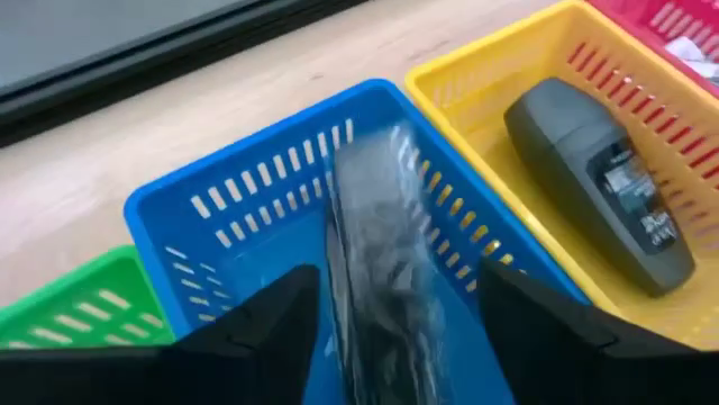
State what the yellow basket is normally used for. It is used for holding and sorting small items.
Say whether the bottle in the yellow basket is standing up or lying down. lying down
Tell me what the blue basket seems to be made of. It seems to be made of plastic.
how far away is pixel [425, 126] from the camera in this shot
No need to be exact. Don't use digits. fourteen centimetres
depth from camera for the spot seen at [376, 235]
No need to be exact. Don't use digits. fourteen centimetres
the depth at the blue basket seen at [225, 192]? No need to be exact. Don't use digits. fourteen centimetres
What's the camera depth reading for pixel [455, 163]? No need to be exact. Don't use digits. fourteen centimetres
